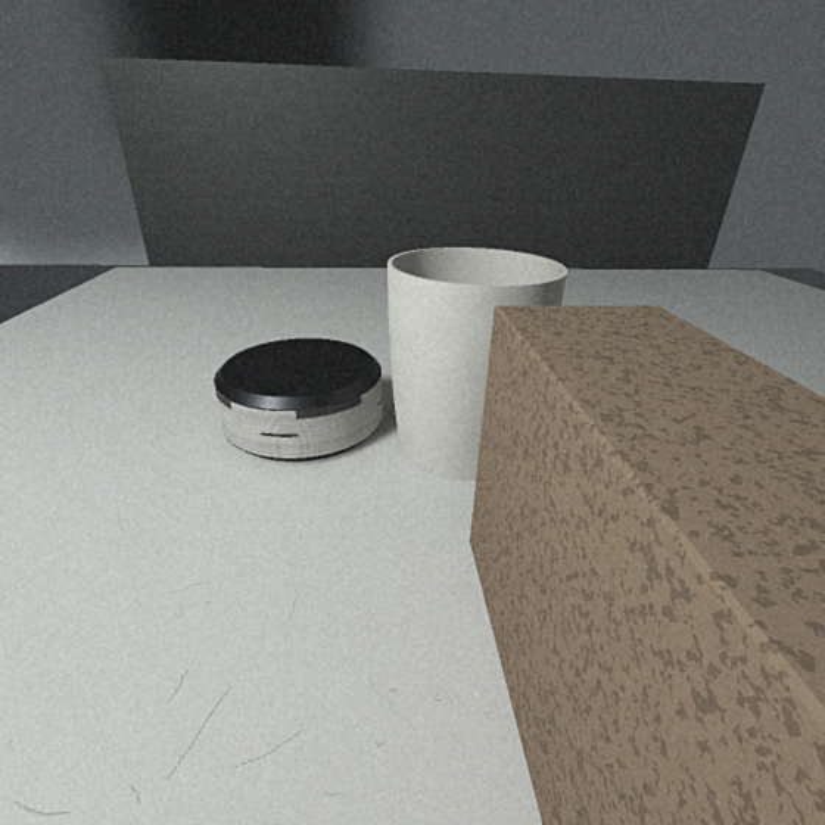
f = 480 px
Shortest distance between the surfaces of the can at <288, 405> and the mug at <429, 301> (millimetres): 9
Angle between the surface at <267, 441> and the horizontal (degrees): 90
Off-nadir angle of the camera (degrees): 61
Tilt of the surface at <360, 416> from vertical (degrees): 0
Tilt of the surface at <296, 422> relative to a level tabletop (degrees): 90
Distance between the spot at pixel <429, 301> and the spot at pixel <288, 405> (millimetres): 80
